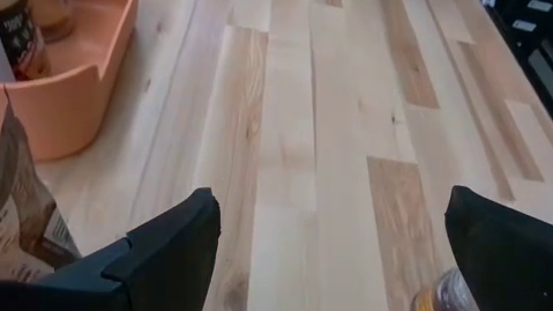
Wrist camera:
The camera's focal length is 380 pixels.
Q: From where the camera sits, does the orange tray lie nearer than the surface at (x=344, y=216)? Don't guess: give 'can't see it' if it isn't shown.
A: Yes
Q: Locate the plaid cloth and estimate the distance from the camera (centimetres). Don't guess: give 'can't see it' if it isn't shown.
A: can't see it
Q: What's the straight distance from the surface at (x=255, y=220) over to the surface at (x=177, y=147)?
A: Approximately 8.0 cm.
